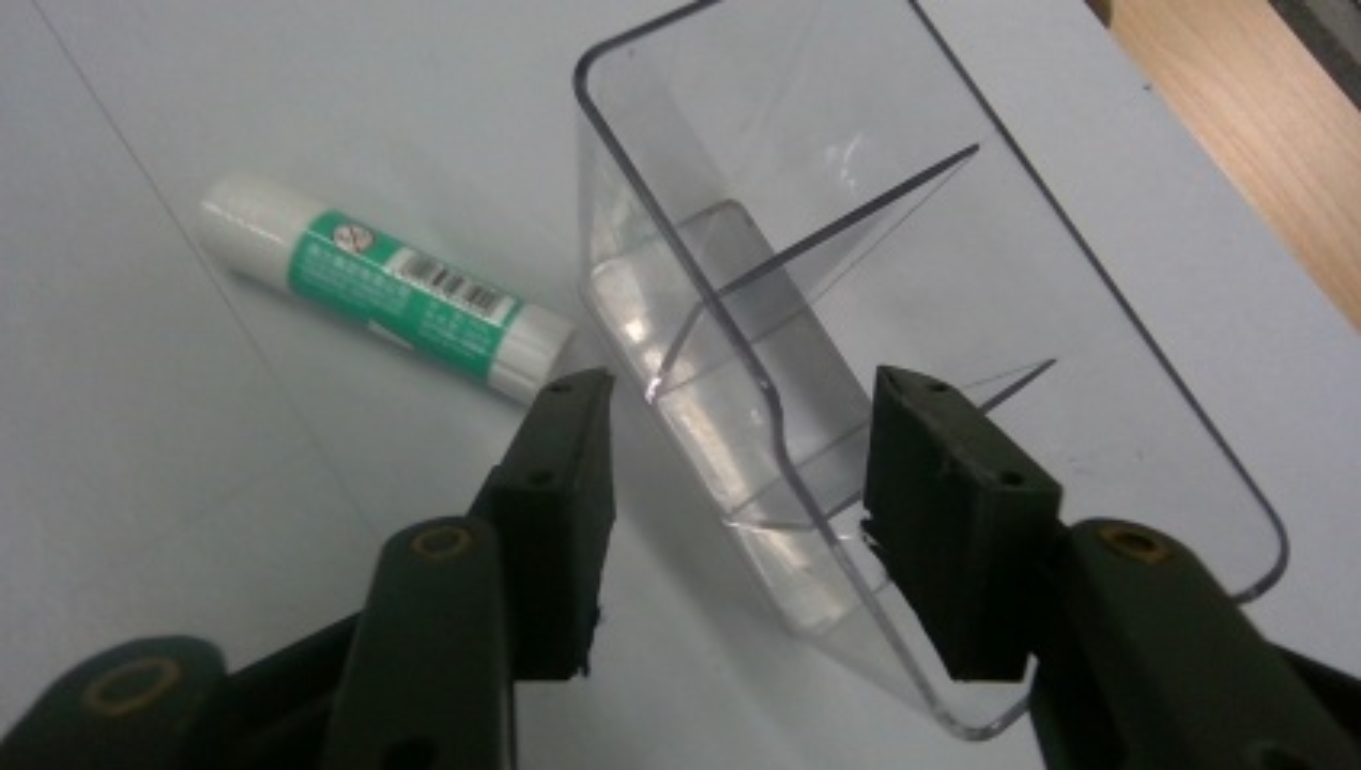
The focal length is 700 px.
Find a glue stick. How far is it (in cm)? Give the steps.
Location: (296, 245)
Opposite edges: (202, 202), (553, 362)
Size in pixels = √((553 − 202)² + (362 − 202)²) = 386 px
Actual size ≈ 9.6 cm
Depth = focal length × actual size / size in pixels = 700 × 9.6 / 386 = 17.4 cm
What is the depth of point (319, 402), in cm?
19.2
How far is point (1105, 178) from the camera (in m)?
0.241
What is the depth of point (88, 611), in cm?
17.6
